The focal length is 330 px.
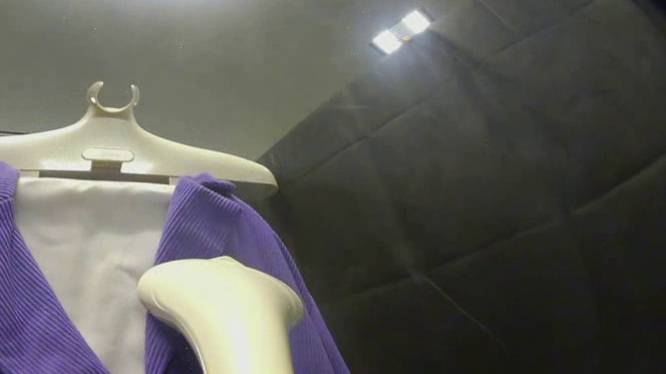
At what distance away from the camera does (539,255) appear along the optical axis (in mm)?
482

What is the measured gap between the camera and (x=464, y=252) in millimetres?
581

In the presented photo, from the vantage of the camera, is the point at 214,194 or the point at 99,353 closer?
the point at 99,353

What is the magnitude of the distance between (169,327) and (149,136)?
0.770 feet

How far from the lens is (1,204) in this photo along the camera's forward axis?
13.2cm

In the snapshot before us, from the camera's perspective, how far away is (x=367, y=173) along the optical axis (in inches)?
31.51

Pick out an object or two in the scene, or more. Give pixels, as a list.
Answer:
- hanger (98, 149)

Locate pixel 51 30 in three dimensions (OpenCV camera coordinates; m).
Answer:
(-1.600, -1.272, 1.257)

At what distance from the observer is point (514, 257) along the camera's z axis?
0.514 meters

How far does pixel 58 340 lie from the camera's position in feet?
0.355

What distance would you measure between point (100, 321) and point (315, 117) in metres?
0.925

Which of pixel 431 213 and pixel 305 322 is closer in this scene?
pixel 305 322

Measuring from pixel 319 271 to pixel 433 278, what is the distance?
31.8cm

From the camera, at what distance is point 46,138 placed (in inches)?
8.57

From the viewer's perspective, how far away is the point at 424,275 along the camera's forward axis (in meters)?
0.620

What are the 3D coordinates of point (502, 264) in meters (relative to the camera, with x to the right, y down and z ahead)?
(0.313, 0.140, 0.525)

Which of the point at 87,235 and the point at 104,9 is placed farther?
the point at 104,9

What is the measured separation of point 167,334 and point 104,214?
0.119m
